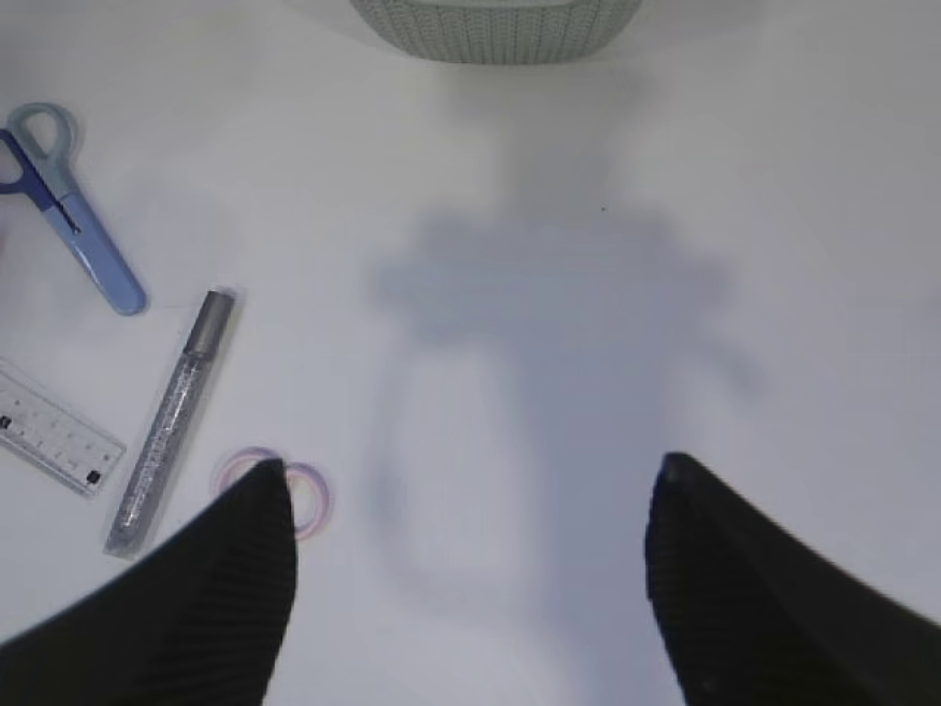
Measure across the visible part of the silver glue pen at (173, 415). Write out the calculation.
True span ≈ 12.8 cm
Edges: (120, 554), (220, 294)
Span in the image = √((220 - 120)² + (554 - 294)²) = 279 px
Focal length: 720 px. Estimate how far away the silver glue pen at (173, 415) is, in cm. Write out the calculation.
Depth = focal length · true span / span in the image = 720 · 12.8 / 279 = 33.0 cm
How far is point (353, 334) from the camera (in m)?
0.35
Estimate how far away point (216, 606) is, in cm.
8.7
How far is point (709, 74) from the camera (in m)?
0.36
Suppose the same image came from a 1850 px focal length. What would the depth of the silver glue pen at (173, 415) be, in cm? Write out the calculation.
Depth = focal length · true span / span in the image = 1850 · 12.8 / 279 = 84.9 cm
